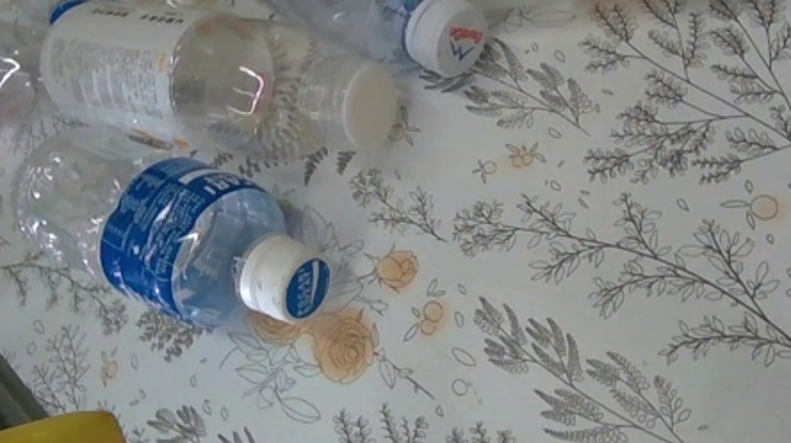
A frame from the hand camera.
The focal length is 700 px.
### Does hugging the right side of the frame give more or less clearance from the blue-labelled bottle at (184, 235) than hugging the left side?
more

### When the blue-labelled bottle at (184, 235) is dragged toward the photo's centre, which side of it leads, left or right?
right

